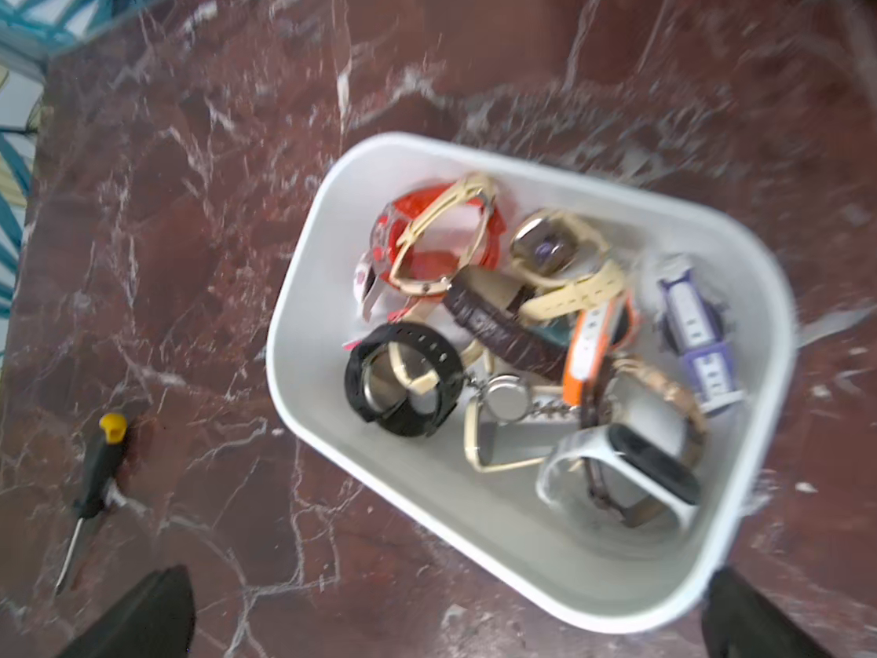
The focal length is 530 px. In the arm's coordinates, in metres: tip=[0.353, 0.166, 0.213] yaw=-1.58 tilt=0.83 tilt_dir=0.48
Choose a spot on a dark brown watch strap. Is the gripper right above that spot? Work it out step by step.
Dark brown watch strap: at (484, 297)
Where the gripper would land: (611, 503)
Error right in the picture ≈ -0.053 m
Error up in the picture ≈ 0.091 m
Picture right, in the arm's axes = (cos(yaw), sin(yaw)) = (cos(-1.58), sin(-1.58)) = (-0.009, -1.000)
Picture up, in the arm's axes = (-sin(yaw), cos(yaw)) = (1.000, -0.009)
Move = error right × picture right + error up × picture up = -0.053 × (-0.009, -1.000) + 0.091 × (1.000, -0.009) = (0.091, 0.052) m
Target = tip + move = (0.353, 0.166) + (0.091, 0.052) = (0.444, 0.218) m
Length of the move = √(0.091² + 0.052²) = 0.105 m
Lined up (within 0.02 m)? 0.105 ≥ 0.02, so no
